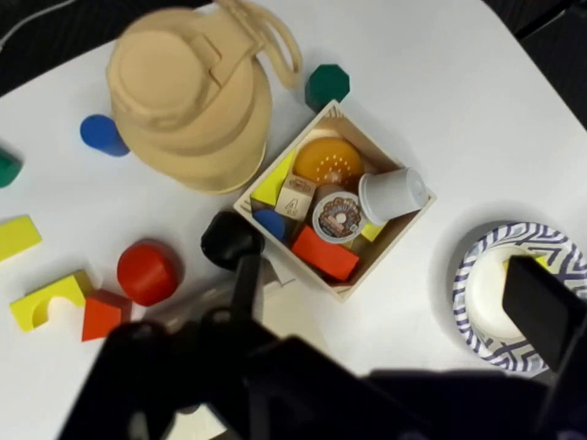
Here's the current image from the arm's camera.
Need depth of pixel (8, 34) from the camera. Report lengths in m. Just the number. 1.03
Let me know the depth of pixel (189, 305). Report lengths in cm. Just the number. 42
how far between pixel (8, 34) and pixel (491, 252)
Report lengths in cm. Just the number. 112
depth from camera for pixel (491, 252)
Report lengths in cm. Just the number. 48
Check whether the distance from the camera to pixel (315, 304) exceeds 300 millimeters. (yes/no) Yes
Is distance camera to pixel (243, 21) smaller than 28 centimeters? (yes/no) Yes
